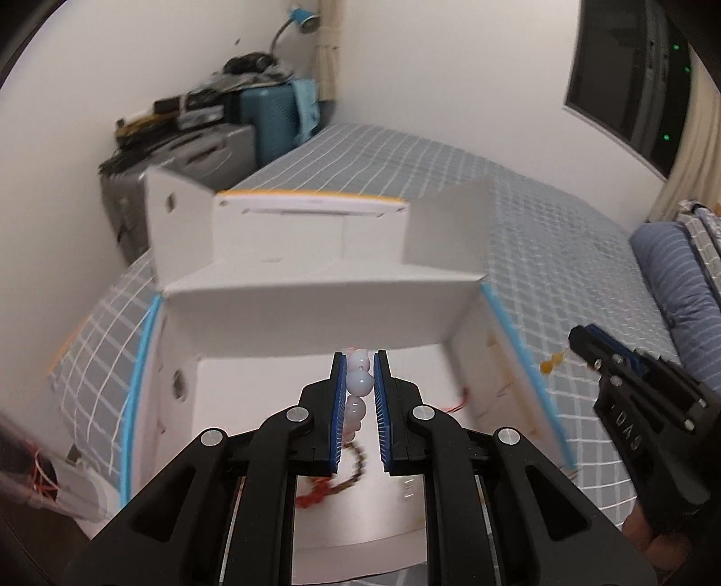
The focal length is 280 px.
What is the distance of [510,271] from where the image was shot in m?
0.531

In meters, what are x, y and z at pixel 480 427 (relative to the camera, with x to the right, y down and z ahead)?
(0.143, 0.154, 0.279)

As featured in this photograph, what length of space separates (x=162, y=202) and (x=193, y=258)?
4.07 inches

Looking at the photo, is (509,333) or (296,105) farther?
(296,105)

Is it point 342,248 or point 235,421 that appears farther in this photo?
point 342,248

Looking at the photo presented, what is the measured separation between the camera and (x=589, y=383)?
0.329 metres

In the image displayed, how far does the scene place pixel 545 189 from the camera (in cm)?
89.9

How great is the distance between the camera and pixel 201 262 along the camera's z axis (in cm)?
34.4

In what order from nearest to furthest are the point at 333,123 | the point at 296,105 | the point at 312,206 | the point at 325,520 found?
the point at 325,520 → the point at 312,206 → the point at 296,105 → the point at 333,123

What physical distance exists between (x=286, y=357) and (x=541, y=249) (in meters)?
0.705

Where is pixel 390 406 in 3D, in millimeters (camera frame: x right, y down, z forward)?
(10, 35, 82)

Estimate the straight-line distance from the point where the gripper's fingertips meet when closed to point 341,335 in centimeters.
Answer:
17.6

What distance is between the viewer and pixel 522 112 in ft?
2.622

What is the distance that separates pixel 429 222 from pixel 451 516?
0.415 m

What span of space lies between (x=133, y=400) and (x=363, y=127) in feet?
3.919

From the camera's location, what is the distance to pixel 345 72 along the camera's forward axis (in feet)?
2.982

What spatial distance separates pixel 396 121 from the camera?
1.018 meters

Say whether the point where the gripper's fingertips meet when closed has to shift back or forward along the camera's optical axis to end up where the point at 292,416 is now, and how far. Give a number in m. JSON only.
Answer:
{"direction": "back", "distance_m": 0.056}

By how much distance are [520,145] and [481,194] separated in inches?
37.87

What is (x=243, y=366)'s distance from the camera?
0.979 ft

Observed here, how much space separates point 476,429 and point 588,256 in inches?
31.47

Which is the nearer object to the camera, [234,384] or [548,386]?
[234,384]

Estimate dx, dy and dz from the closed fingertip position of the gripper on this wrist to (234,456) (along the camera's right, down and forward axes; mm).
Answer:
(-34, 9, -69)

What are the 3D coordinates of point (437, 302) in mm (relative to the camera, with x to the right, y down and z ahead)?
(86, 7, 296)

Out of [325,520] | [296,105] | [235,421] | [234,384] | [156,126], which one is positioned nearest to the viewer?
[325,520]

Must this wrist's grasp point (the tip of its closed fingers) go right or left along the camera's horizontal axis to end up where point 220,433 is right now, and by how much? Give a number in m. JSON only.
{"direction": "left", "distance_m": 0.038}

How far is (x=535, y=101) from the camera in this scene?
742 mm
